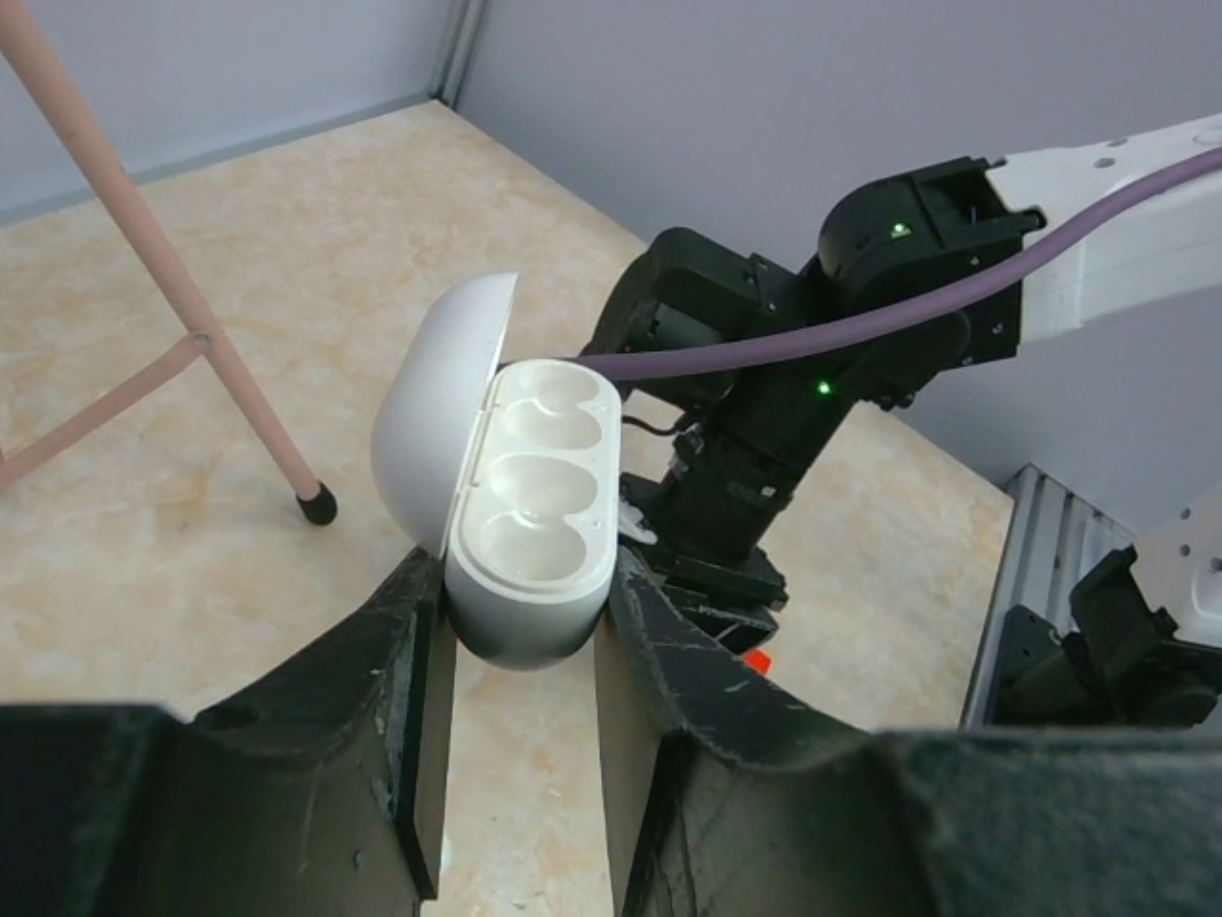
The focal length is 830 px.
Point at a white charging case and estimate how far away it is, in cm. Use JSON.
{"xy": [482, 516], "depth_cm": 11.7}
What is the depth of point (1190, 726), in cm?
47.1
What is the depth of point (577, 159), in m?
0.898
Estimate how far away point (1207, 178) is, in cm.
28.8
